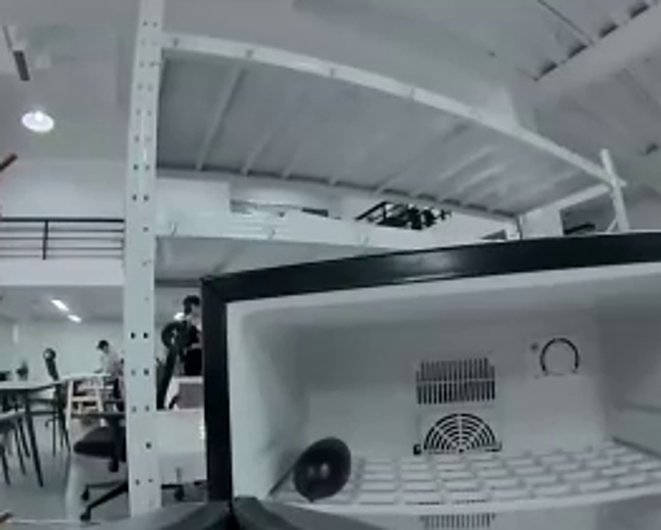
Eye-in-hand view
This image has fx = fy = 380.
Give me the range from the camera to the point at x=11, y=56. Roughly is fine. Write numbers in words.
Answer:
Three hundred thirty centimetres
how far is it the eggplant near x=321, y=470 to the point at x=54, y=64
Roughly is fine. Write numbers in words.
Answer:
Five hundred thirty-eight centimetres
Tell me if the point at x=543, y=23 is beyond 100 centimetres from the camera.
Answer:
Yes
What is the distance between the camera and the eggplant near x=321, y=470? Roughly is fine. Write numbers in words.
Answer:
Twenty-eight centimetres
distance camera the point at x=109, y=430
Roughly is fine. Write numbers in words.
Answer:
One hundred sixty-eight centimetres
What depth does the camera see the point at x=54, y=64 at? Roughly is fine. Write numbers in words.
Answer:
Three hundred sixty-three centimetres
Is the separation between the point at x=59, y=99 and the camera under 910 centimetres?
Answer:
Yes
